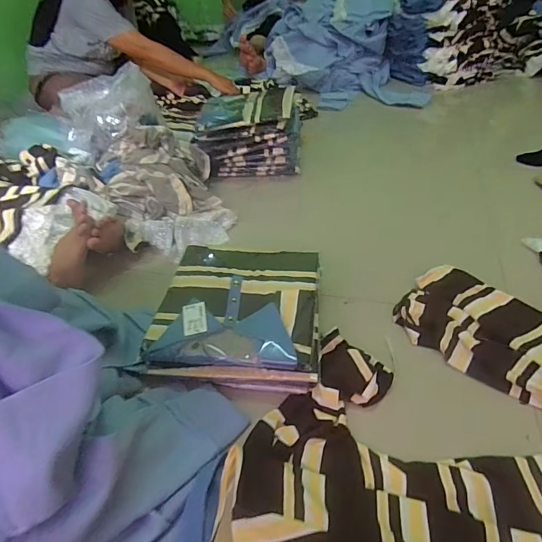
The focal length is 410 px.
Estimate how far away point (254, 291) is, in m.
0.687
